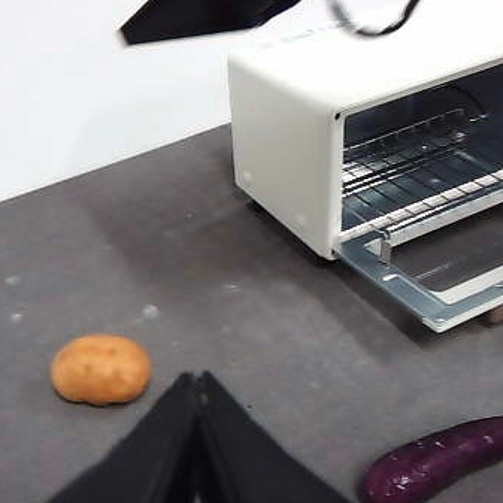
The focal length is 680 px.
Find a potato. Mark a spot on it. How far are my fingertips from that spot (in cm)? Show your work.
Where the fingertips would meet: pixel (200, 420), depth ≈ 12.3 cm
Potato: pixel (102, 370), depth ≈ 59.8 cm
Forward = object depth - fingertip depth = 59.8 - 12.3 = 47.5 cm
Right of the fingertips ≈ -8.3 cm
Down from the fingertips ≈ 7.1 cm
Total distance = √(forward² + right² + down²) = √(47.5² + (-8.3)² + 7.1²) = 48.7 cm
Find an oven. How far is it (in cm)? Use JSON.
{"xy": [385, 57], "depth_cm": 69.4}
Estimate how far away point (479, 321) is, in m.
0.663
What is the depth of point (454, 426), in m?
0.568
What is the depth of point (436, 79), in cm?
65.3
